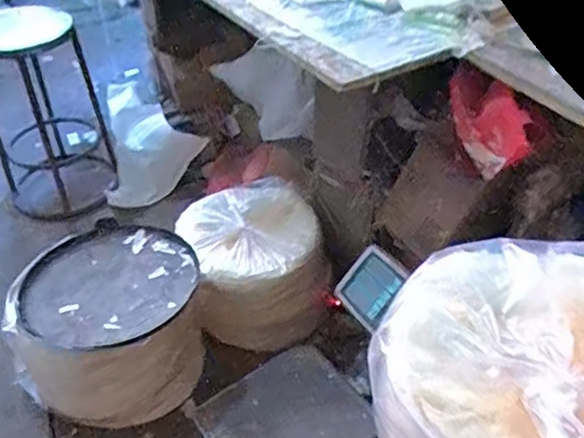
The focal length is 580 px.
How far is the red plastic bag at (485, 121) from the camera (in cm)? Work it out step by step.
Opposite edges: (459, 65), (520, 161)
Actual size ≈ 22.0 cm
Size in the image = √((520 - 459)² + (161 - 65)²) = 114 px
Distance = focal length · actual size / size in the image = 580 · 22.0 / 114 = 111.9 cm
